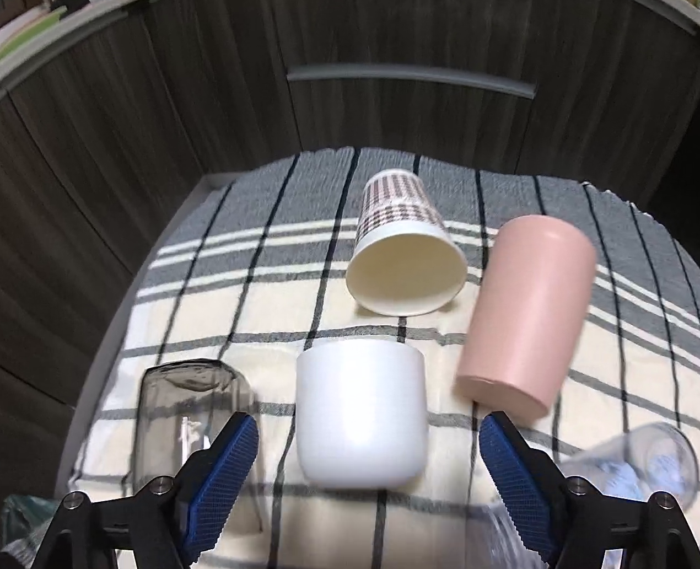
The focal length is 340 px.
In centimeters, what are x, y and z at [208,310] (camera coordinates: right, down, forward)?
(-11.0, 1.8, 24.9)

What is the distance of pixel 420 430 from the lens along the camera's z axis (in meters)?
0.142

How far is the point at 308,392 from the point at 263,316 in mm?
103

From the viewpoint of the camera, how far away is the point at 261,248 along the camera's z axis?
280mm

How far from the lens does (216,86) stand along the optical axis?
2.561 ft

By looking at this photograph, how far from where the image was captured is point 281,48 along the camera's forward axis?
2.193ft

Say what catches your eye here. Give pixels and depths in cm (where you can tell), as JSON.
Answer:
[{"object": "white cup", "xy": [362, 413], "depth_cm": 13.7}, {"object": "patterned paper cup", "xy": [403, 261], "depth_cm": 19.5}, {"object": "smoky glass tumbler", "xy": [179, 420]}, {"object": "checked cloth", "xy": [362, 542], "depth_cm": 14.7}, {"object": "clear printed bottle", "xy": [632, 460]}, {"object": "pink cup", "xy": [525, 322], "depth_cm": 15.3}]

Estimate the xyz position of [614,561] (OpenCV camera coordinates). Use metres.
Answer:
(0.120, 0.121, 0.077)

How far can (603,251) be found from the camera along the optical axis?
0.245m

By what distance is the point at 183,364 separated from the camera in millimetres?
167

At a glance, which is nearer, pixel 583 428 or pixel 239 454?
pixel 239 454

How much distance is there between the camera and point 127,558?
0.447ft

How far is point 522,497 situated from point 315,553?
14.0cm

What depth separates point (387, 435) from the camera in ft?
0.438

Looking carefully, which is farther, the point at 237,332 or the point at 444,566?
the point at 237,332

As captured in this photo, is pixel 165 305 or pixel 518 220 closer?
pixel 518 220

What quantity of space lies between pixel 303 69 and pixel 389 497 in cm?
86.6

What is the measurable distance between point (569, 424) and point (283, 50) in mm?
885
